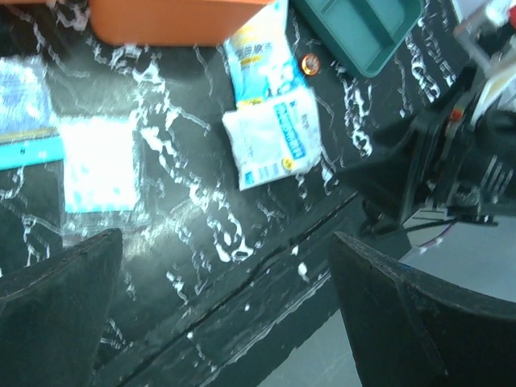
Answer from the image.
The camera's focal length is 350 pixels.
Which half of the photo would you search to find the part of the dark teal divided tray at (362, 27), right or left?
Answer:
right
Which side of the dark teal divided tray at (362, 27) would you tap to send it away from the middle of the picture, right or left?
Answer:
left
